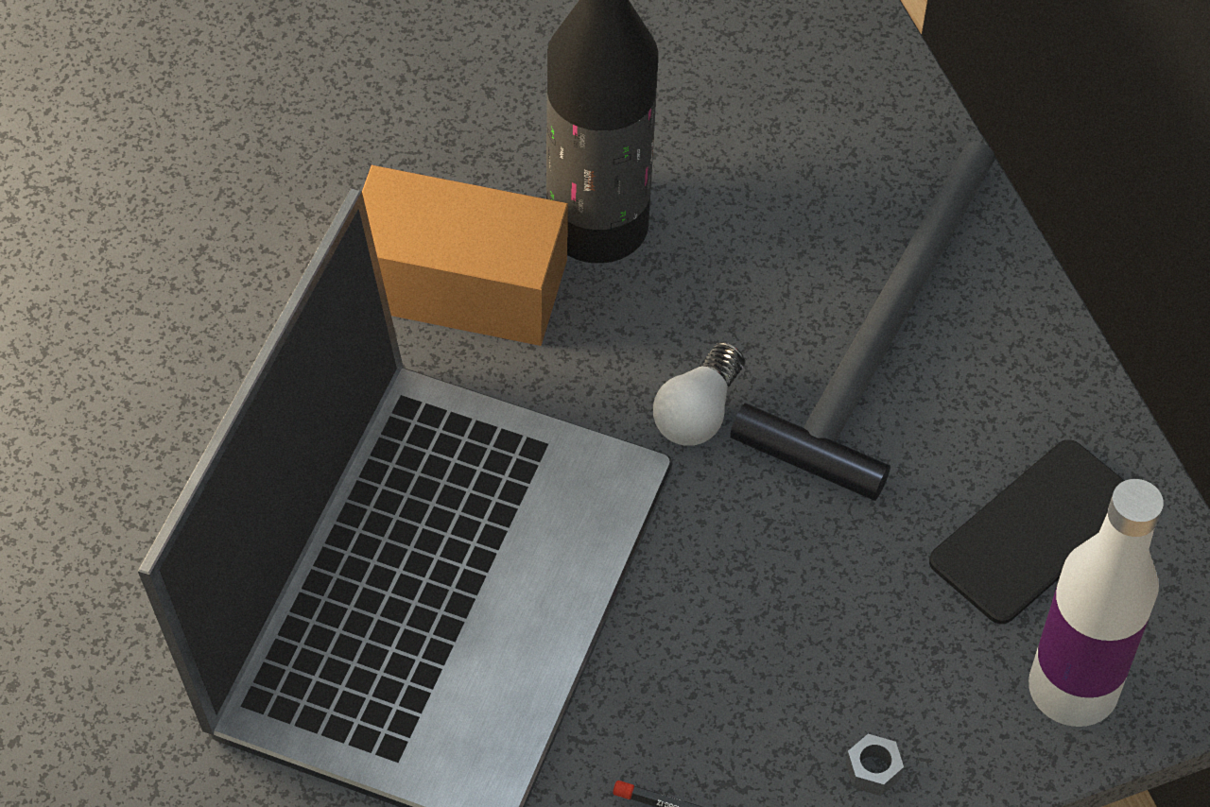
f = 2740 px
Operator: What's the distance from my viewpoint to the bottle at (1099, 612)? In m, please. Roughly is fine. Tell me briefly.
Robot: Somewhere near 1.7 m.
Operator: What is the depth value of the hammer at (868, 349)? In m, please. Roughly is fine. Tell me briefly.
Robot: 1.9 m from the camera.
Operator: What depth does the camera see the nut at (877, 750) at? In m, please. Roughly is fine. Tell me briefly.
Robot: Maybe 1.8 m.
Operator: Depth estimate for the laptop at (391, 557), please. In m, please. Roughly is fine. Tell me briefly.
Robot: Its depth is about 1.8 m.
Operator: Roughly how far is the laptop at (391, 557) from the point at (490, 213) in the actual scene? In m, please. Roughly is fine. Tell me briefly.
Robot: Somewhere around 0.3 m.
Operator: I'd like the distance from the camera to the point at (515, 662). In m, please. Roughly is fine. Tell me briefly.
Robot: That's 1.8 m.
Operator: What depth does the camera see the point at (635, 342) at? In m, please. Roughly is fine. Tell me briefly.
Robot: Around 2.0 m.
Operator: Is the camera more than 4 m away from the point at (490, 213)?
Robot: No.
